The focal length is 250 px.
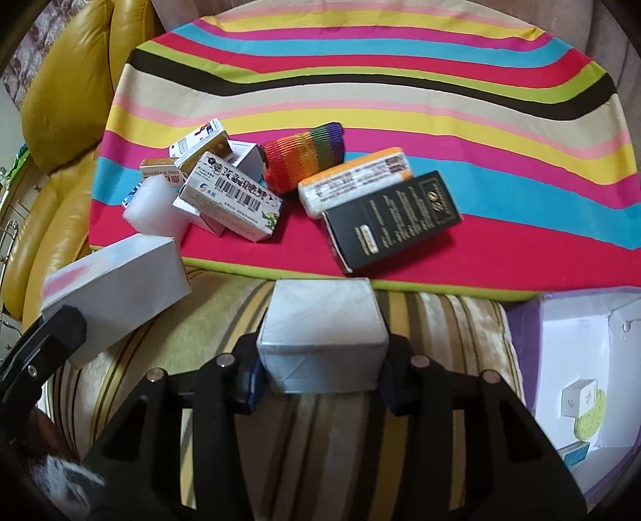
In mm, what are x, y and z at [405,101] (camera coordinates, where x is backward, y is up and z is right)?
(-265, 192, 105)

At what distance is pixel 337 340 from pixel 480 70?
52.4 centimetres

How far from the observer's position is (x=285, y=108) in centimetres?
28.6

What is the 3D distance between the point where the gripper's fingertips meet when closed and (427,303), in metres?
0.065

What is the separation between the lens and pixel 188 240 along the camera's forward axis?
0.201 m

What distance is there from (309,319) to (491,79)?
50.6cm

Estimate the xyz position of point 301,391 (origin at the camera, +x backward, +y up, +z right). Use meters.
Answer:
(-0.089, -0.058, -0.009)

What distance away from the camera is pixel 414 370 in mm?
72

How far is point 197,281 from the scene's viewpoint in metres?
0.159

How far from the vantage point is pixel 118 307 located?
0.089 m

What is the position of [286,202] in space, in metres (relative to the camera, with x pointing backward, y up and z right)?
(-0.204, 0.040, -0.031)

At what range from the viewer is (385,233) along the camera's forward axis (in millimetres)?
136

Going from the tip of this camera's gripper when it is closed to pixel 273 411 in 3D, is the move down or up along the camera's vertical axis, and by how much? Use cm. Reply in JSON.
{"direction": "down", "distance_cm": 3.4}

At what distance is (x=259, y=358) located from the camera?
0.267 ft

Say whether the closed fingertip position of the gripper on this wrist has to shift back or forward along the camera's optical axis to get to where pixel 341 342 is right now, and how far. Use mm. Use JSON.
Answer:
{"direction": "back", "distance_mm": 52}

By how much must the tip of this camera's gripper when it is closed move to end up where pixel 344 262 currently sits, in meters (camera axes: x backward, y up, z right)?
(-0.005, 0.030, 0.010)

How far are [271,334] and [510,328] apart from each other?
188 mm

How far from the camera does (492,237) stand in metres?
0.166

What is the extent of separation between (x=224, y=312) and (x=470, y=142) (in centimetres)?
28.3

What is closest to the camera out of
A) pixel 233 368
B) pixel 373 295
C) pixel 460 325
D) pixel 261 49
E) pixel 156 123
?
pixel 233 368

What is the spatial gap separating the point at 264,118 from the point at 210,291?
237 millimetres

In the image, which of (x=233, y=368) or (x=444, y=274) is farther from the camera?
(x=444, y=274)

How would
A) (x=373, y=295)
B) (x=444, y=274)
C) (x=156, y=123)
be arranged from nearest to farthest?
1. (x=373, y=295)
2. (x=444, y=274)
3. (x=156, y=123)

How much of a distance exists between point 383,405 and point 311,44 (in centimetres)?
58.5

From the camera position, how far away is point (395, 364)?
0.252 feet

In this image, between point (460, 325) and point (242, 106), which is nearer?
point (460, 325)
